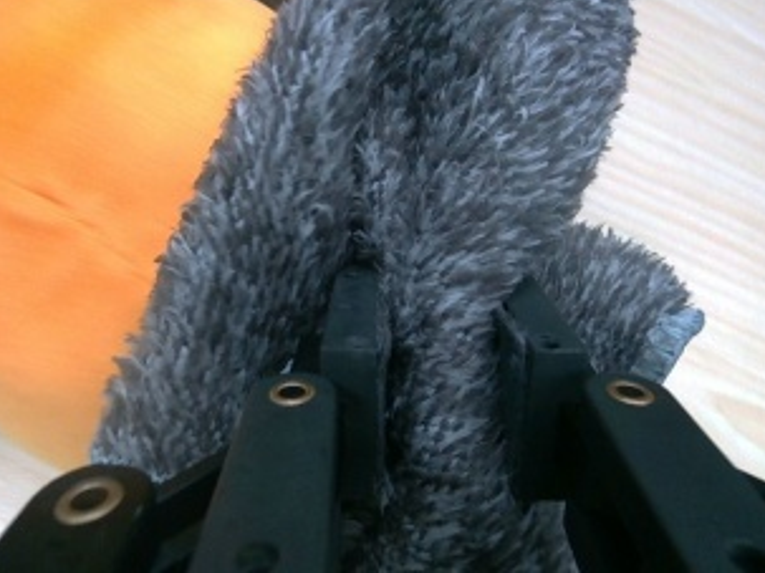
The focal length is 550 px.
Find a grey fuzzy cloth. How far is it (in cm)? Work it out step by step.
Location: (407, 150)
Edge pixels: (212, 150), (681, 352)
Apparent size = √((681 − 212)² + (352 − 150)²) = 511 px
Actual size ≈ 9.1 cm
Depth = focal length × actual size ÷ apparent size = 550 × 9.1 ÷ 511 = 9.8 cm
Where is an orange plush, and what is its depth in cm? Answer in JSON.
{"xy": [36, 124], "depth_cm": 11.8}
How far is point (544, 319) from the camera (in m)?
0.08
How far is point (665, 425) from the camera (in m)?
0.06
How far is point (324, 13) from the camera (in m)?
0.09
